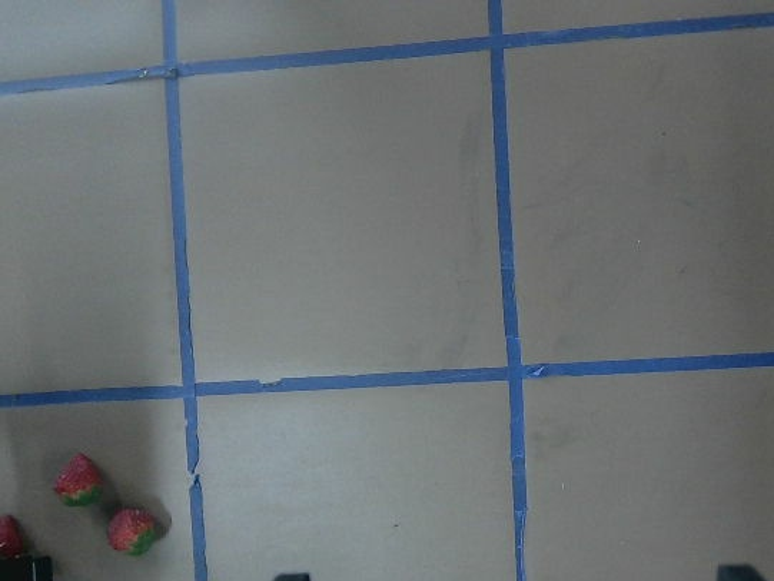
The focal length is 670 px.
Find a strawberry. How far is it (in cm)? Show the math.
Pixel: (77, 485)
Endpoints: (65, 469), (95, 499)
Size in pixels = √((95 - 65)² + (499 - 469)²) = 42 px
True size ≈ 3.1 cm
Depth = focal length × true size / size in pixels = 670 × 3.1 / 42 = 49.5 cm
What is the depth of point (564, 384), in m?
0.48
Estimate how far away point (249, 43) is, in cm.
48.3
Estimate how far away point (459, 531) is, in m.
0.49
